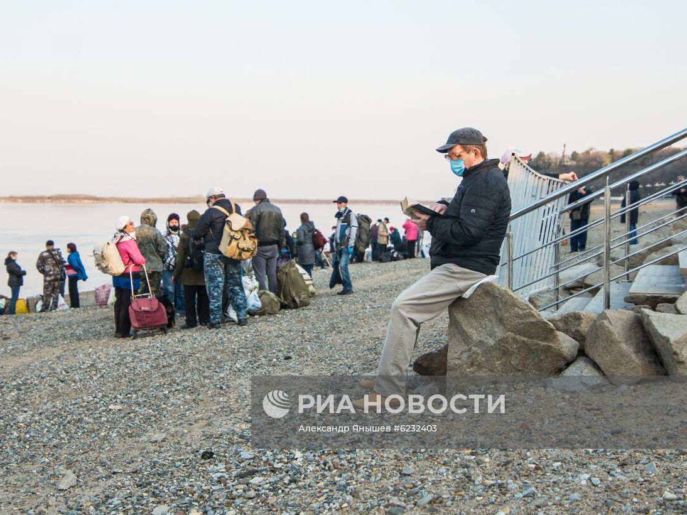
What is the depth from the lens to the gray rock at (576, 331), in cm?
512.5
